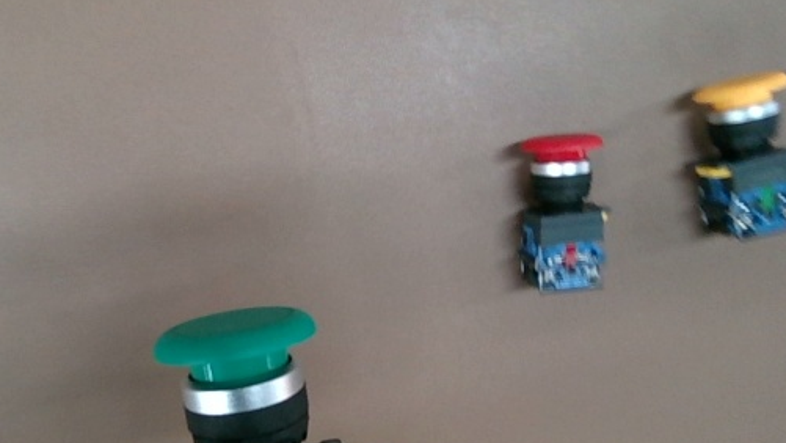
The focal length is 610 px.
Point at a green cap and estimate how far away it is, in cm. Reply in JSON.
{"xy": [236, 347], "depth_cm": 14.0}
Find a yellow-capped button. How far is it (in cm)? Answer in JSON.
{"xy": [749, 90], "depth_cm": 28.8}
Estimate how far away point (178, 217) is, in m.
0.324
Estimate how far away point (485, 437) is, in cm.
35.2
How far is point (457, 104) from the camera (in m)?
0.313
